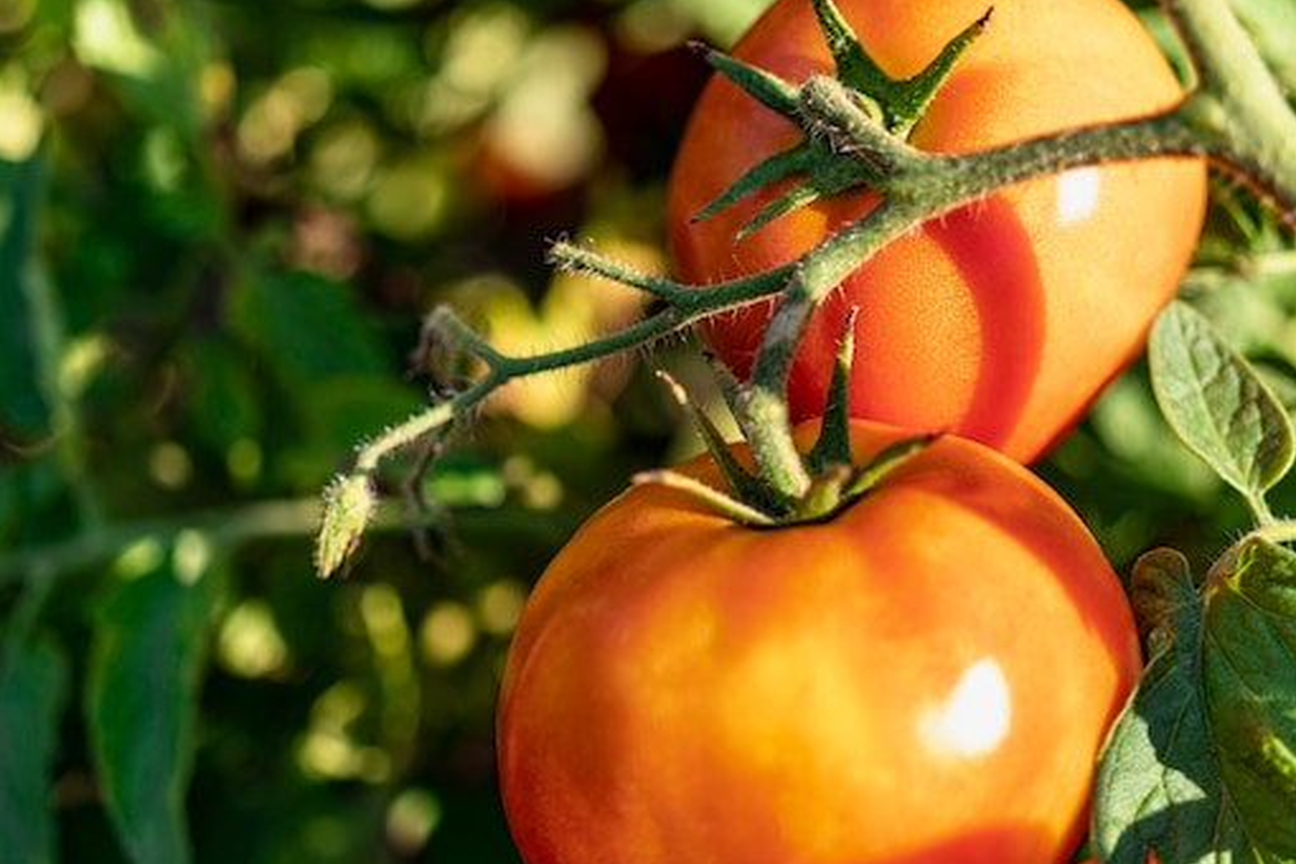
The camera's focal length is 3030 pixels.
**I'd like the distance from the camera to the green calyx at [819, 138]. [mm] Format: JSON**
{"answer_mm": 388}

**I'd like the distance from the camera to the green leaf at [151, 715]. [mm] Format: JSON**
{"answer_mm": 513}

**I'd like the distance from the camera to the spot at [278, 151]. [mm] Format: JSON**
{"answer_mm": 687}

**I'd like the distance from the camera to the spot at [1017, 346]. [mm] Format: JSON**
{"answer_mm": 401}

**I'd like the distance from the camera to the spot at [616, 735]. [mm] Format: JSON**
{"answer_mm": 364}

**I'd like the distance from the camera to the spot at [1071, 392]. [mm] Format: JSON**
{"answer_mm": 410}

